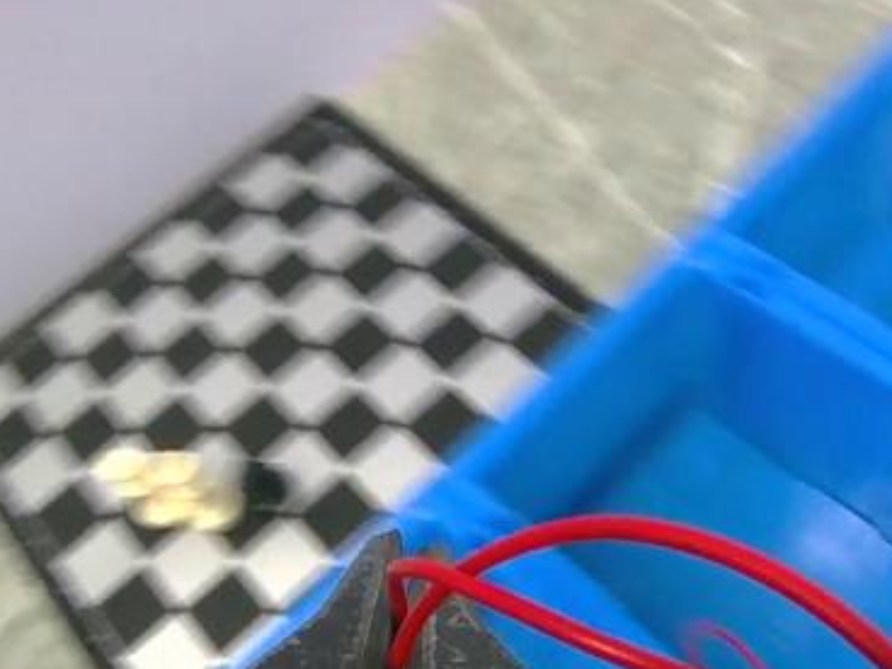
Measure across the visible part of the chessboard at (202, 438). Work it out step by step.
Real span ~ 31.0 cm
Edges: (35, 569), (483, 221)
Apparent span = sqrt((483 - 35)**2 + (569 - 221)**2) = 567 px
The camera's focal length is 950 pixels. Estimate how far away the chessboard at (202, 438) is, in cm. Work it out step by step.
Distance from the camera = focal length * real span / apparent span = 950 * 31.0 / 567 = 51.9 cm
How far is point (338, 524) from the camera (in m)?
0.473
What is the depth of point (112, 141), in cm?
55.7
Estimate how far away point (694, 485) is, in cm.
46.5
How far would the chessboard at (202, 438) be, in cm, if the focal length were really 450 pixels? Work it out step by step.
Distance from the camera = focal length * real span / apparent span = 450 * 31.0 / 567 = 24.6 cm
